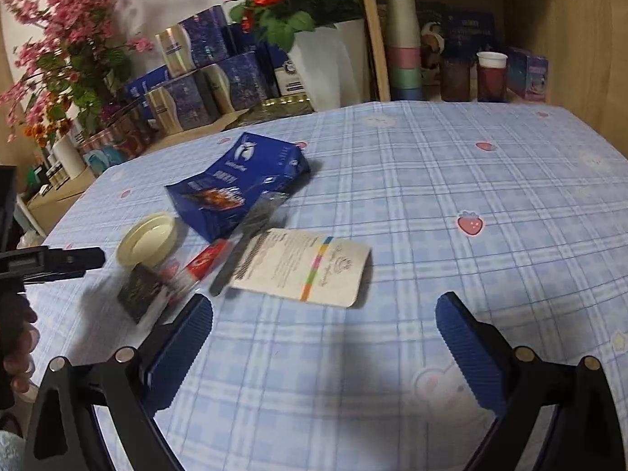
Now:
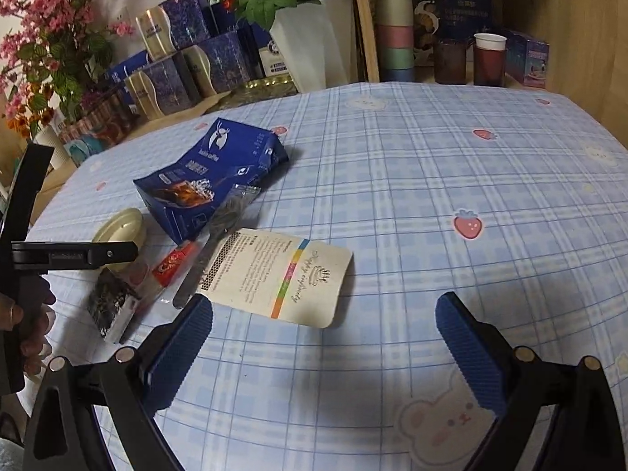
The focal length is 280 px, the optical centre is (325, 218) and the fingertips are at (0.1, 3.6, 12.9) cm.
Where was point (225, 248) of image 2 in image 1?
[257, 244]
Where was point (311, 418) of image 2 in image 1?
[336, 387]
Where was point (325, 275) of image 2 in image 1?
[348, 264]
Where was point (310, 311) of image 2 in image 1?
[335, 294]
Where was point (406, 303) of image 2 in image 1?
[417, 288]
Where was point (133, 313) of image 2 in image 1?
[166, 302]
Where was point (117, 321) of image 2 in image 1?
[151, 309]
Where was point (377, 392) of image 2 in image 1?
[395, 362]
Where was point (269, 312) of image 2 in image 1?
[298, 295]
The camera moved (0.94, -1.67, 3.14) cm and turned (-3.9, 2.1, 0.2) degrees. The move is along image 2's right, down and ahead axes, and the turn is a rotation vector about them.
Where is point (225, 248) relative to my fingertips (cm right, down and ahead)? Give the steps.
Same point in image 1: (257, 244)
Lens distortion: small
Corrected for the turn = (257, 244) rotated by (3.9, -2.1, -0.2) degrees = (246, 225)
Parallax in y = 225 - 248 = -23 px
Pixels from centre = 225 - 218 = 7 px
Depth = (focal length * move down - pixels from centre * move ahead) / parallax = (280 * (-1.67) - 7 * 3.14) / (-23) = (-467.6 - 21.98) / (-23) = -489.58 / (-23) = 21.3 cm
Right of the camera ~ -8.0 cm
Down from the camera ~ 2.4 cm
From the fingertips = (right, down, depth) - fingertips = (-8.0, 2.4, 21.3) - (0.1, 3.6, 12.9) = (-8.1, -1.2, 8.4) cm
Between the fingers? no
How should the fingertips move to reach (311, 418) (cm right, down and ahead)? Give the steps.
Same point in image 1: (336, 387)
Lens distortion: too large to triangulate
Estimated depth ~ 12.5 cm
Right of the camera ~ -0.8 cm
Down from the camera ~ 11.0 cm
From the fingertips = (right, down, depth) - fingertips = (-0.8, 11.0, 12.5) - (0.1, 3.6, 12.9) = (-0.9, 7.4, -0.4) cm
Between the fingers? no
